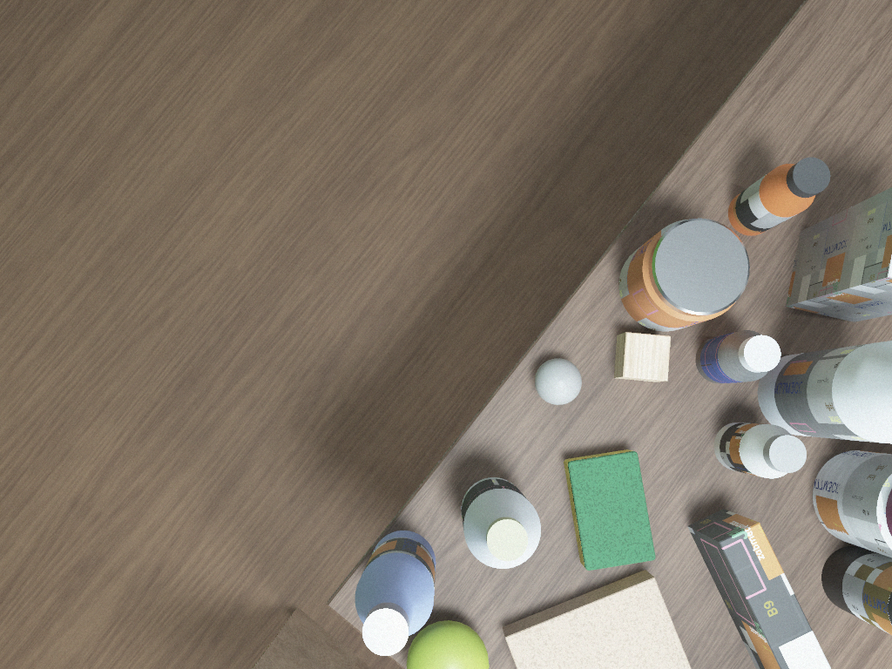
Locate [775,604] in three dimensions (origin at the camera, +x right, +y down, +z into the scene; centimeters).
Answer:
(26.9, 22.1, 67.3)

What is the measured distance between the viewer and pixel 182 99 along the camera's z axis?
1.488m

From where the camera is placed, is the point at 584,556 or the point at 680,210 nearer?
the point at 584,556

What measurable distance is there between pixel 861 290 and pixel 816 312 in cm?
12.2

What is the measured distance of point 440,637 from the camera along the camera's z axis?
70.5 cm

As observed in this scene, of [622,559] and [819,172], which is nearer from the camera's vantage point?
[819,172]

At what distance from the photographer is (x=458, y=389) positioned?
4.741ft

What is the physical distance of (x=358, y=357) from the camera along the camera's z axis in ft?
4.756

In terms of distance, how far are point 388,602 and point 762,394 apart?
0.414 m

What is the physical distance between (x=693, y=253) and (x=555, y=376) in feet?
0.530

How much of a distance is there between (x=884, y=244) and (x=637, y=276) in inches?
7.39

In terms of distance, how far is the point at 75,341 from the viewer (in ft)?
4.762

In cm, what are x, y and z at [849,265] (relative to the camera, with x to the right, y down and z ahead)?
(32.7, -5.6, 66.8)

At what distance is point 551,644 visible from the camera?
72.4 cm

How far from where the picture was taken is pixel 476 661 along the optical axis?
27.59 inches

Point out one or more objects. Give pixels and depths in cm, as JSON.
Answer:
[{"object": "block", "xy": [642, 357], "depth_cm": 73.9}, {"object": "bottle", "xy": [737, 357], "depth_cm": 68.8}]

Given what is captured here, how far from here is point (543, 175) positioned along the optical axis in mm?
1477

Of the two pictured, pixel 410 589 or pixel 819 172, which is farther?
pixel 819 172
